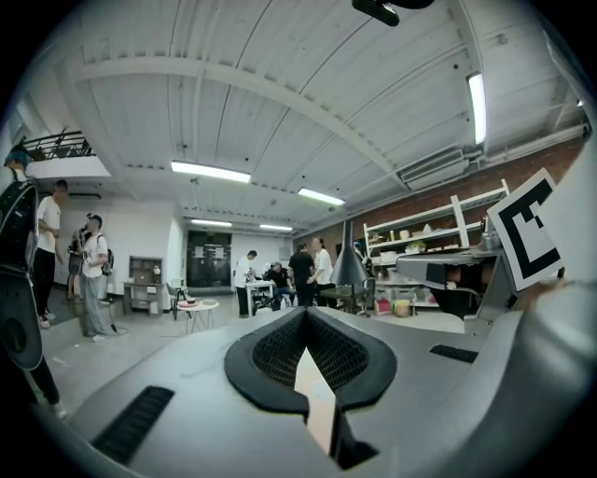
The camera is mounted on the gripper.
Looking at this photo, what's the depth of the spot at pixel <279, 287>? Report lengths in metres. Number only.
3.537
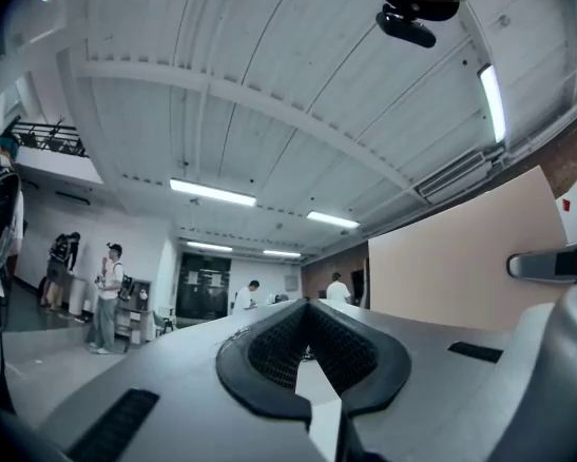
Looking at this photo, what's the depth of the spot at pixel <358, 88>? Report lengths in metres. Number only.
1.167
